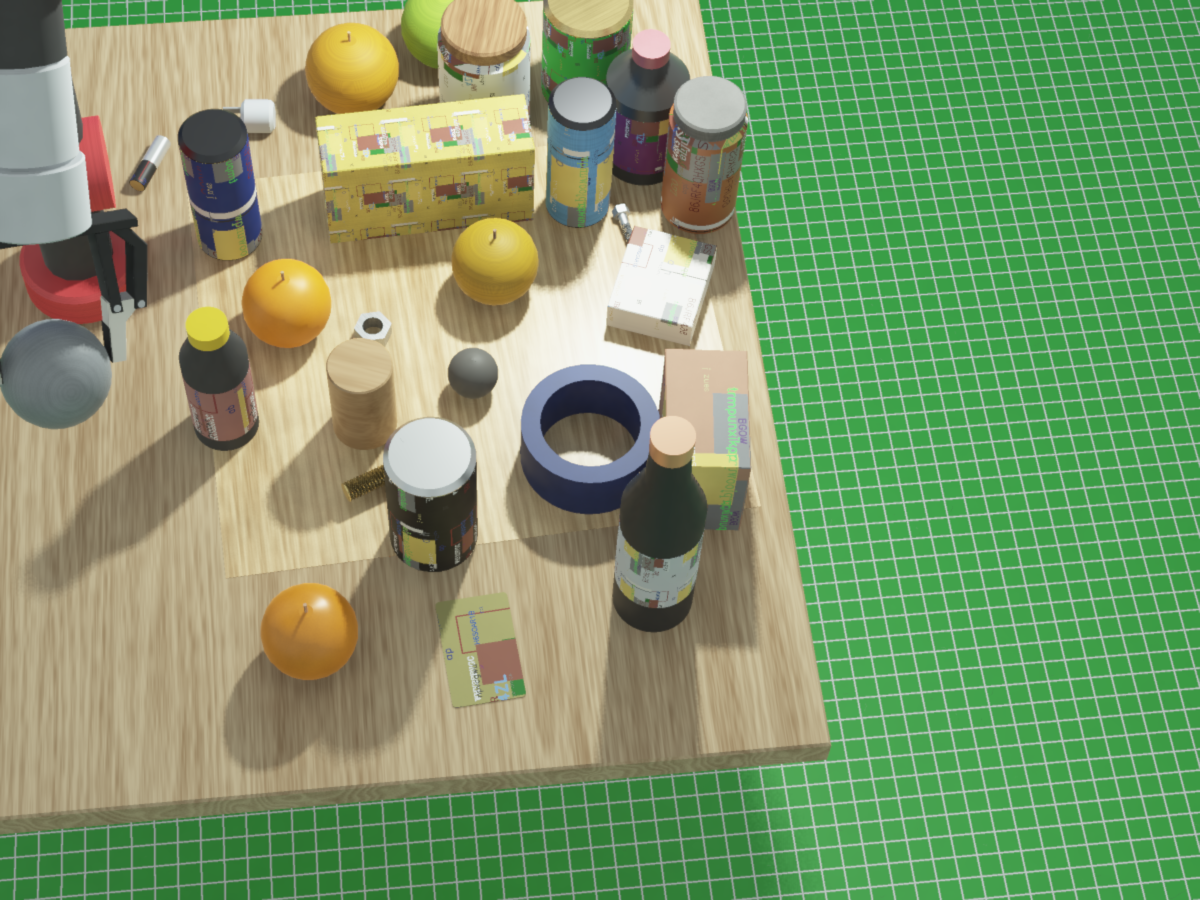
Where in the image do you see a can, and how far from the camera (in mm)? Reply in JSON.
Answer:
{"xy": [431, 493], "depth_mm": 1548}

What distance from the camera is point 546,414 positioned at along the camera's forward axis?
66.64 inches

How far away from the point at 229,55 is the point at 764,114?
3.444 feet

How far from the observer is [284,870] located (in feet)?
7.444

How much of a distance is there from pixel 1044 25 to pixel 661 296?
52.56 inches

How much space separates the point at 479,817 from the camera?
2.307 m

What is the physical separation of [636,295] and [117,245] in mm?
412

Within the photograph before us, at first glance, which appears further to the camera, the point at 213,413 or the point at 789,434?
the point at 789,434

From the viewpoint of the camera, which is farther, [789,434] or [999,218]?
[999,218]

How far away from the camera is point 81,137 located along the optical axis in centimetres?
162.4

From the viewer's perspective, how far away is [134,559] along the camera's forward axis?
5.403ft

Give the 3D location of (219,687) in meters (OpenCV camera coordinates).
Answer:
(-0.274, 0.171, 1.597)

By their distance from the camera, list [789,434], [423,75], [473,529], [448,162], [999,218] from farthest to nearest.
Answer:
1. [999,218]
2. [789,434]
3. [423,75]
4. [448,162]
5. [473,529]

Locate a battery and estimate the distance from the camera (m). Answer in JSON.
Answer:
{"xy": [150, 163], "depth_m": 1.819}

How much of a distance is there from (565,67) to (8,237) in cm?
65.9

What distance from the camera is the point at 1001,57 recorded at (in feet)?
9.405

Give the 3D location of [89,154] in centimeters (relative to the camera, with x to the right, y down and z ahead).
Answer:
(-37.4, -21.7, 162.4)

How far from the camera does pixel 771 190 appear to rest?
2.741 metres

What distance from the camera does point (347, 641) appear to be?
1569 mm
